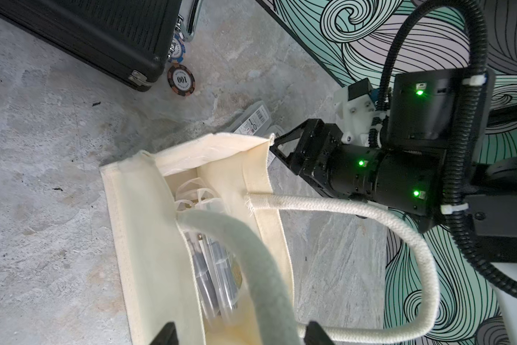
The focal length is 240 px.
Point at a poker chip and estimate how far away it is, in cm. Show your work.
Location: (182, 80)
Edges: (181, 64), (181, 95)
Size in the image = 95 − 64 = 31 px
Physical size ≈ 4.3 cm
Depth = focal length × physical size ÷ size in the image = 240 × 4.3 ÷ 31 = 33.3 cm
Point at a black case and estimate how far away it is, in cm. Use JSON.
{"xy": [107, 14], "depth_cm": 23.5}
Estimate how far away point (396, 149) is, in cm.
24.2
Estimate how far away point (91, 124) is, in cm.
26.7
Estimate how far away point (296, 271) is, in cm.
47.4
